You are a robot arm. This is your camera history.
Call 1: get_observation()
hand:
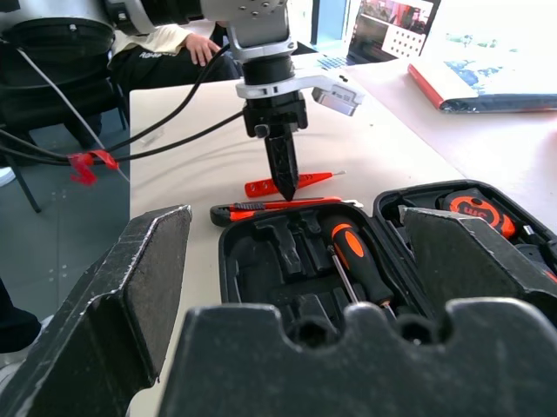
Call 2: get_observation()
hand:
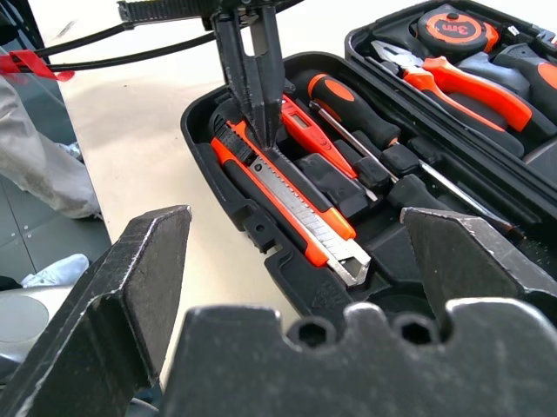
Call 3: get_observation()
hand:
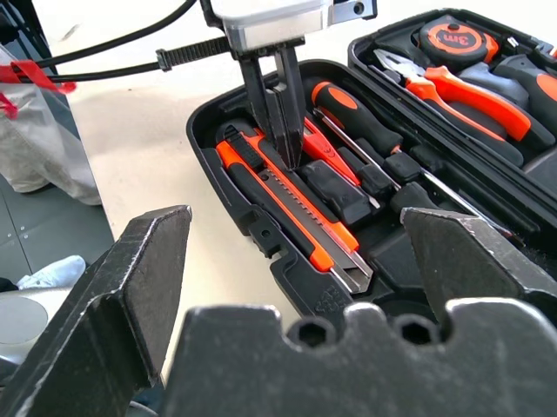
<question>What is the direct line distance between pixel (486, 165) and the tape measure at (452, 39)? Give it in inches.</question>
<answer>5.4 inches</answer>
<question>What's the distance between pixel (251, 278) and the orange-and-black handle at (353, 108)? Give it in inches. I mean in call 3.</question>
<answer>5.3 inches</answer>
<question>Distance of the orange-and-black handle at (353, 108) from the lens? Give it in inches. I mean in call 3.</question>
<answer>9.3 inches</answer>
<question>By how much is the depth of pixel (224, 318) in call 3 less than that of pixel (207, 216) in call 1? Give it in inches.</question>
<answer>11.3 inches</answer>
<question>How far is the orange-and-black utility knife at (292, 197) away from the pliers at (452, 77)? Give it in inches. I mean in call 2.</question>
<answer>5.8 inches</answer>
